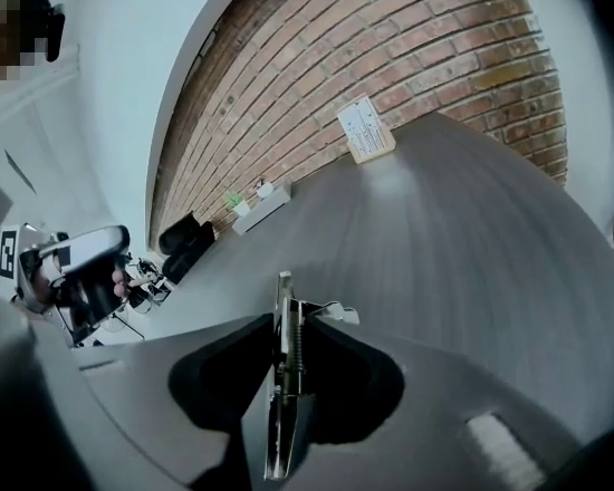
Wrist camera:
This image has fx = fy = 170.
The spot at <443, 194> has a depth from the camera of 16.2 cm.
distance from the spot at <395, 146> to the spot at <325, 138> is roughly 27.1 cm
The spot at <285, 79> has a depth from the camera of 39.9 cm.
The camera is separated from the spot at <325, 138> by 51.8 cm.
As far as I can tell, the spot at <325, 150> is 54.8 cm from the camera.
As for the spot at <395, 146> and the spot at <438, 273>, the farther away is the spot at <395, 146>.
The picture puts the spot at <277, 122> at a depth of 51.7 cm.
